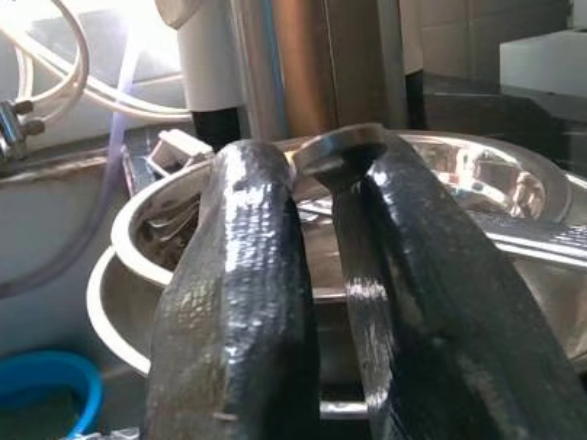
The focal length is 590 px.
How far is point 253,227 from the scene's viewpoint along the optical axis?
67mm

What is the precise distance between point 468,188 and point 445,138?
0.02 metres

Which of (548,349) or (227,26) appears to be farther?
(227,26)

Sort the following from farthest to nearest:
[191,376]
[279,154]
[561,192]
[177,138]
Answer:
[177,138] → [561,192] → [279,154] → [191,376]

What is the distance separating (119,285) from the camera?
0.19 meters

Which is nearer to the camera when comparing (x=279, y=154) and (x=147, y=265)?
(x=279, y=154)

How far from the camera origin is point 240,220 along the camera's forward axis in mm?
68

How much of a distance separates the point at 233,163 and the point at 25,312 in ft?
1.72

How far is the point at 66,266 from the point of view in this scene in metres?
0.53

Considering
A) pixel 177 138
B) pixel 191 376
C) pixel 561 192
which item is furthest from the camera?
pixel 177 138

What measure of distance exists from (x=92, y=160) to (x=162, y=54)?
0.400 feet

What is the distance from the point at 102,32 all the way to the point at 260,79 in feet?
0.77

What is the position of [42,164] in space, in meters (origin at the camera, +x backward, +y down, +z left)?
(-0.514, -0.050, 0.230)

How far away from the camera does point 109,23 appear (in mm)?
521

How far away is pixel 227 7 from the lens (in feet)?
1.37

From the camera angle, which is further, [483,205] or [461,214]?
[483,205]

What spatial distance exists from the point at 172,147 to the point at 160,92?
0.517 ft

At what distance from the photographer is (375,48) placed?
36.3 cm

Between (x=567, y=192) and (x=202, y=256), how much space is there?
0.493ft

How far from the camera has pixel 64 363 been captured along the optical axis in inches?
20.56

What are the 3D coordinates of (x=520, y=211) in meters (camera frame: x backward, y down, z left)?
(-0.201, -0.003, -0.075)

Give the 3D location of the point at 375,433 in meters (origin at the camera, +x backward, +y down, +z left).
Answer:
(-0.073, 0.025, -0.010)

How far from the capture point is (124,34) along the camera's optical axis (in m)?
0.53
